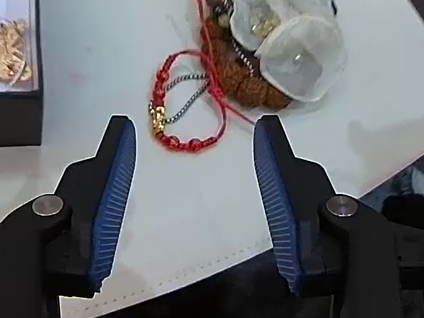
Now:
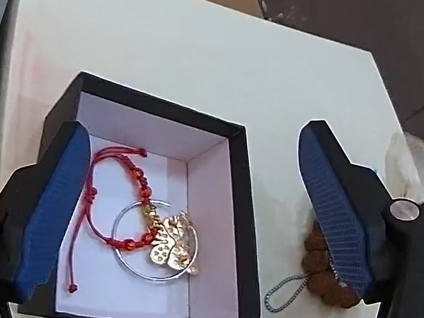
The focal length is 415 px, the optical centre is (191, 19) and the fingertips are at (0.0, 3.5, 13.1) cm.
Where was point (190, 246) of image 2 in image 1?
[22, 51]
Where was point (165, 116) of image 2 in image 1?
out of view
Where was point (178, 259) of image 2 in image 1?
[7, 67]
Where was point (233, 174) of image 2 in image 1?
out of view
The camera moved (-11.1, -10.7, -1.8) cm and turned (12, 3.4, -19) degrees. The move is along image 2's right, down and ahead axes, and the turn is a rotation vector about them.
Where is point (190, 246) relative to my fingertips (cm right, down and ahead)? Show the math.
Same point in image 1: (22, 51)
Lens distortion: noticeable, but triangulation still works here
Corrected for the turn = (22, 51) rotated by (-12, -3.4, 19) degrees = (-28, 76)
Disparity in x = -28 - 190 = -218 px
Pixels from centre = -28 - 191 = -219 px
Depth = (focal length · move right - pixels from centre · move ahead) / disparity = (415 · (-11.1) - (-219) · (-1.8)) / (-218) = (-4606.5 - 394.2) / (-218) = -5000.7 / (-218) = 22.9 cm
Right of the camera ≈ -0.1 cm
Down from the camera ≈ 14.0 cm
From the fingertips = (right, down, depth) - fingertips = (-0.1, 14.0, 22.9) - (0.0, 3.5, 13.1) = (-0.1, 10.5, 9.8) cm
Is that point where the fingertips would close? no
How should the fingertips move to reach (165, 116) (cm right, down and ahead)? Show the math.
Same point in image 1: out of view, so can't triangulate
Estimated depth ≈ 22.0 cm
Right of the camera = (x - centre x) · depth / focal length = (165 - 191) · 22.0 / 415 = -1.4 cm
Down from the camera = (y - centre y) · depth / focal length = (116 - 19) · 22.0 / 415 = 5.1 cm
From the fingertips = (right, down, depth) - fingertips = (-1.4, 5.1, 22.0) - (0.0, 3.5, 13.1) = (-1.4, 1.6, 8.9) cm
Is that point where the fingertips would close? no
